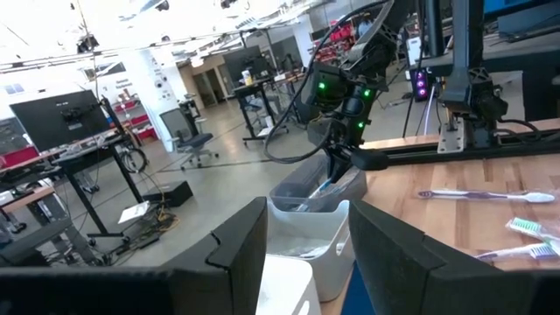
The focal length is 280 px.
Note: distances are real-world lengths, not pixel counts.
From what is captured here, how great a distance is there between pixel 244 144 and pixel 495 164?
4556 millimetres

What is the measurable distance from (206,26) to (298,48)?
5.765 ft

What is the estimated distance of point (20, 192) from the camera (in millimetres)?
2300

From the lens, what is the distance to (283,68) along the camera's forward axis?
206.15 inches

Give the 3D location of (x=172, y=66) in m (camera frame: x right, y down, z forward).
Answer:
(-2.073, -1.763, 5.331)

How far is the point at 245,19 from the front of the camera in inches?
210.11

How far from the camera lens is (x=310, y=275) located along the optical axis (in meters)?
0.321

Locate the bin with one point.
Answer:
(311, 189)

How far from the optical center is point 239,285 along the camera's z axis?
66mm

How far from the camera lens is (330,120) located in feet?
1.653

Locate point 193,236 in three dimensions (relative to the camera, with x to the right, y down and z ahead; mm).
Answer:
(-794, 685, 2533)

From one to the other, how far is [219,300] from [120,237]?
3392mm

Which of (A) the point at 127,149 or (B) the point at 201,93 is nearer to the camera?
(A) the point at 127,149

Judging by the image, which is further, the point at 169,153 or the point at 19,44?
the point at 169,153

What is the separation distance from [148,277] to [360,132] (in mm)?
523

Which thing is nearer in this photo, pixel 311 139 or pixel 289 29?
pixel 311 139

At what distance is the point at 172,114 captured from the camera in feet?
15.624

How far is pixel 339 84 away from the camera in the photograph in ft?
1.613
